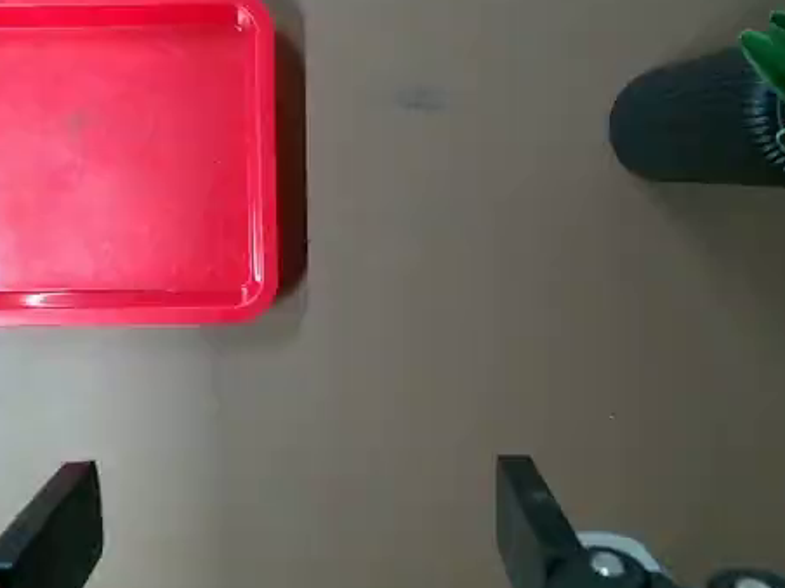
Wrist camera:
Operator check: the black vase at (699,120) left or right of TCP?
Right
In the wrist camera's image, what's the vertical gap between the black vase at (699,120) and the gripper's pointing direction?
Up 9.2 centimetres
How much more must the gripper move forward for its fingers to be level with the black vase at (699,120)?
28.9 centimetres
